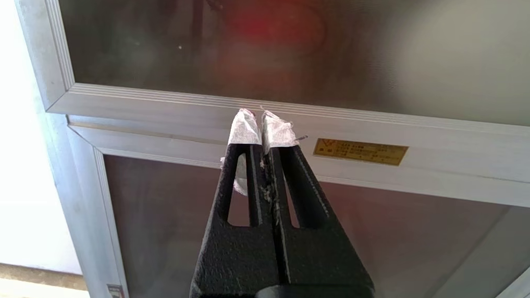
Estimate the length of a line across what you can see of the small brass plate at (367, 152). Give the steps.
Actual size ~ 8.9 cm
Endpoints: (314, 147), (404, 156)
Apparent size = sqrt((404 - 314)**2 + (156 - 147)**2) = 90 px
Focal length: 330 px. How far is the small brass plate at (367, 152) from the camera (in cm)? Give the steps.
Depth = focal length * actual size / apparent size = 330 * 8.9 / 90 = 32.6 cm
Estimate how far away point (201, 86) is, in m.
0.322
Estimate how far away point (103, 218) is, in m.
0.432
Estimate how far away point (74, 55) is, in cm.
31.5
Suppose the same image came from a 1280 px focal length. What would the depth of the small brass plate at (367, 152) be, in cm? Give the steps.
Depth = focal length * actual size / apparent size = 1280 * 8.9 / 90 = 126.6 cm
